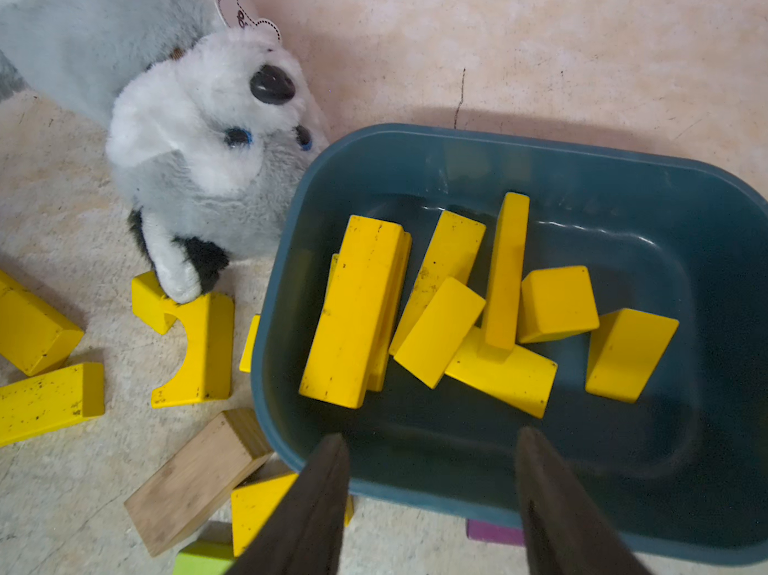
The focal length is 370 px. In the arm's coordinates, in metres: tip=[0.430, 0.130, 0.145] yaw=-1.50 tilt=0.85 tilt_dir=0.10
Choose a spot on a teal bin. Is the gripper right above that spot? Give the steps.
Teal bin: at (754, 248)
Going straight down, the gripper lands at: (435, 439)
Gap right in the picture: about 0.164 m
Gap up in the picture: about 0.087 m
Picture right, in the arm's axes = (cos(yaw), sin(yaw)) = (cos(-1.50), sin(-1.50)) = (0.071, -0.997)
Picture up, in the arm's axes = (-sin(yaw), cos(yaw)) = (0.997, 0.071)
Move = gap right * picture right + gap up * picture up = 0.164 * (0.071, -0.997) + 0.087 * (0.997, 0.071) = (0.098, -0.157) m
New position = tip + move = (0.430, 0.130) + (0.098, -0.157) = (0.528, -0.027) m
Distance to move = sqrt(0.098^2 + (-0.157)^2) = 0.185 m
Lined up (within 0.02 m)? 0.185 >= 0.02, so no
